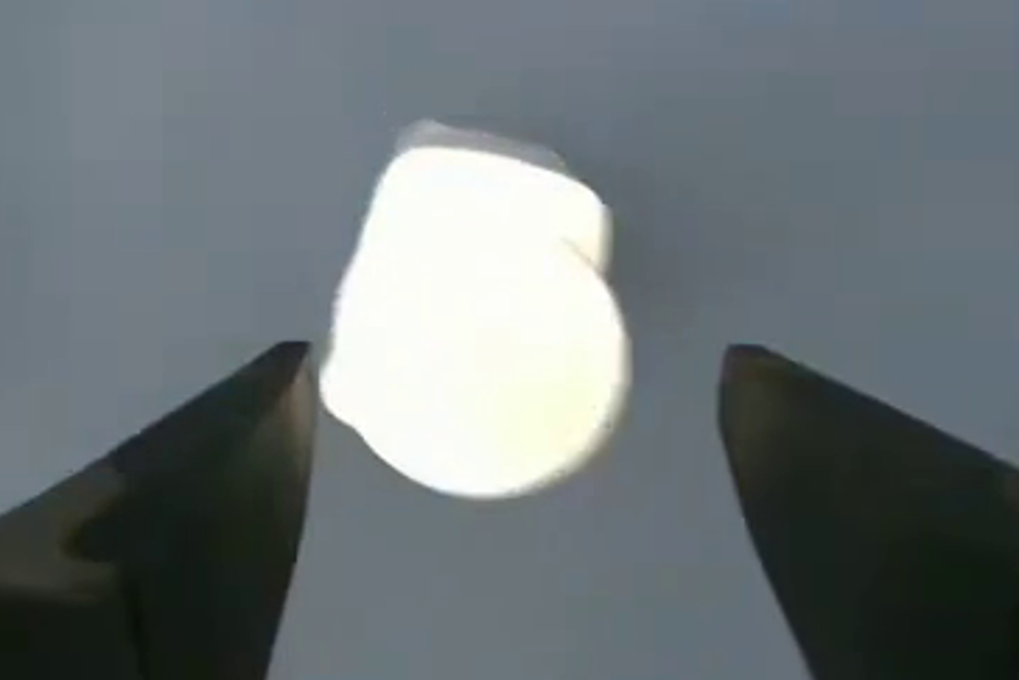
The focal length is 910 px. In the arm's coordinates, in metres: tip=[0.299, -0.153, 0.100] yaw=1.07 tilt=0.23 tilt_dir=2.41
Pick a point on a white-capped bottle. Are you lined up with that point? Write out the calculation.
White-capped bottle: at (480, 314)
Going straight down, the gripper lands at: (511, 358)
Offset right in the picture ≈ -0.004 m
Offset up in the picture ≈ 0.006 m
Picture right, in the arm's axes = (cos(yaw), sin(yaw)) = (cos(1.07), sin(1.07)) = (0.480, 0.877)
Picture up, in the arm's axes = (-sin(yaw), cos(yaw)) = (-0.877, 0.480)
Move = offset right * picture right + offset up * picture up = -0.004 * (0.480, 0.877) + 0.006 * (-0.877, 0.480) = (-0.007, -0.001) m
Target = tip + move = (0.299, -0.153) + (-0.007, -0.001) = (0.292, -0.154) m
Distance to move = sqrt((-0.007)^2 + (-0.001)^2) = 0.007 m
Lined up (within 0.02 m)? 0.007 < 0.02, so yes
